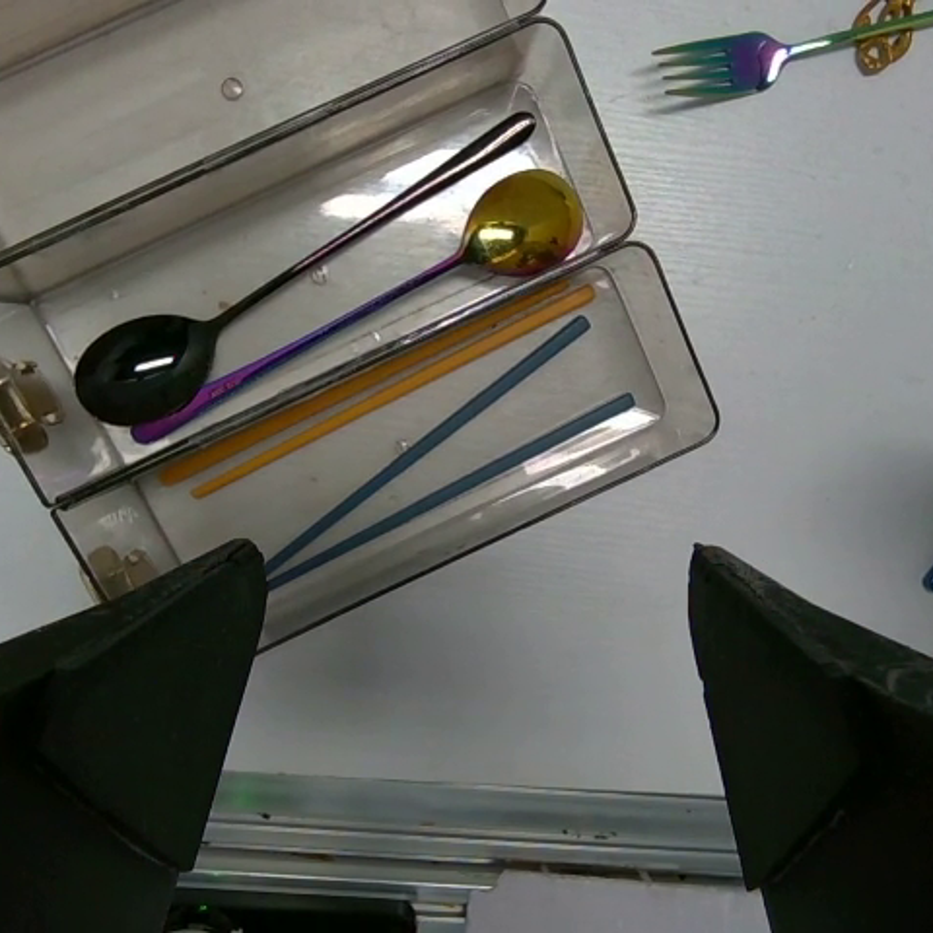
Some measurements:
Prompt: If the gripper were to line up with the black spoon at x=146, y=368, would it shift left or right?
Response: left

Prompt: If the gripper were to line up with the iridescent fork at x=733, y=67, would it shift left or right?
Response: right

Prompt: The iridescent fork at x=733, y=67 — how far ahead of the fingertips along the approach axis? Report lengths in cm. Just the number.
Response: 25.0

